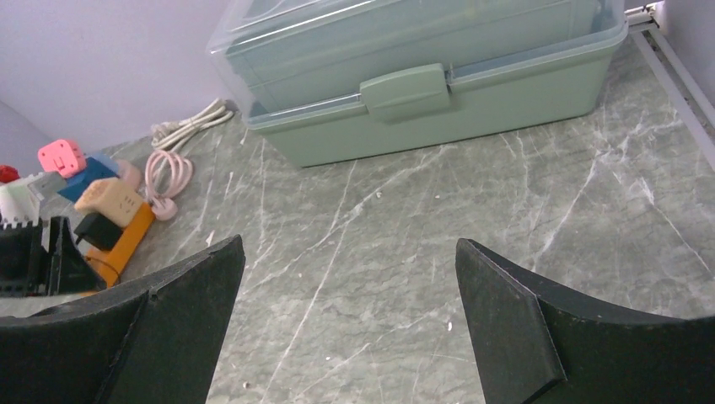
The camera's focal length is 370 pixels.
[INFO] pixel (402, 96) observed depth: 38.6 centimetres
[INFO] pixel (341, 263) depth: 43.5 centimetres
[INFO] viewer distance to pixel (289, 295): 43.5 centimetres
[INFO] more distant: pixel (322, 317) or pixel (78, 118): Pixel (78, 118)
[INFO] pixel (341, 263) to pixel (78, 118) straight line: 71.6 centimetres
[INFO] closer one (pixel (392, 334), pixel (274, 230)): Pixel (392, 334)
